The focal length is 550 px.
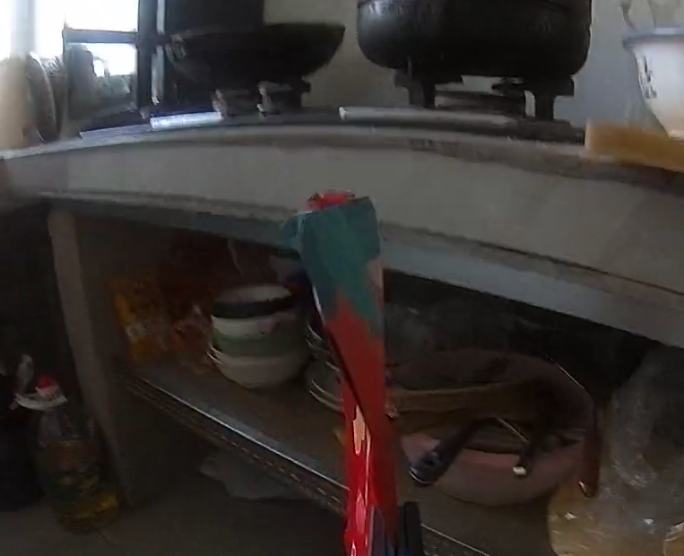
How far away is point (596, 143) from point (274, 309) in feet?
2.12

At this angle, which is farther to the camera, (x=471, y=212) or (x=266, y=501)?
(x=266, y=501)

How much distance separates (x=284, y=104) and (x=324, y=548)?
0.80 meters

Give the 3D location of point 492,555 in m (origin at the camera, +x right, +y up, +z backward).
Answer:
(0.159, -0.290, -0.513)

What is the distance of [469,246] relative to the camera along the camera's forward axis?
361 mm

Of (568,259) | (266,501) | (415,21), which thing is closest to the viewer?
(568,259)

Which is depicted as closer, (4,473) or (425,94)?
(425,94)

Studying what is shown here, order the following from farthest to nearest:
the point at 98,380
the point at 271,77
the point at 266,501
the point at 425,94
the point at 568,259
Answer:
the point at 266,501 > the point at 98,380 > the point at 271,77 > the point at 425,94 > the point at 568,259

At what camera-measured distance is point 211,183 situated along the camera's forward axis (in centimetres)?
51.9

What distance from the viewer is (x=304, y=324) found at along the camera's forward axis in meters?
0.84

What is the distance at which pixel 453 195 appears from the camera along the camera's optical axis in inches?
13.99

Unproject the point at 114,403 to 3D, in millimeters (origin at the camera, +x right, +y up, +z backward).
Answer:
(-455, -231, -1006)

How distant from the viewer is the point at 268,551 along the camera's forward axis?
3.159ft

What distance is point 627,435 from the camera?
1.335 feet

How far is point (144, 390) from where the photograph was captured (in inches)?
36.51

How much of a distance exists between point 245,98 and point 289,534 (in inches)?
31.85

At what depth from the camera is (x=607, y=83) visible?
2.384 feet

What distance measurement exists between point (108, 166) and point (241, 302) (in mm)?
301

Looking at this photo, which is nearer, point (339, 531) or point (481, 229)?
point (481, 229)

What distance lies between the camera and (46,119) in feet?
4.33

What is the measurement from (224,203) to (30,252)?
1.09 metres

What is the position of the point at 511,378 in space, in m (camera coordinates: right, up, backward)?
(0.219, -0.126, -0.679)

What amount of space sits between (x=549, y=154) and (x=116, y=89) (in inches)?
48.47
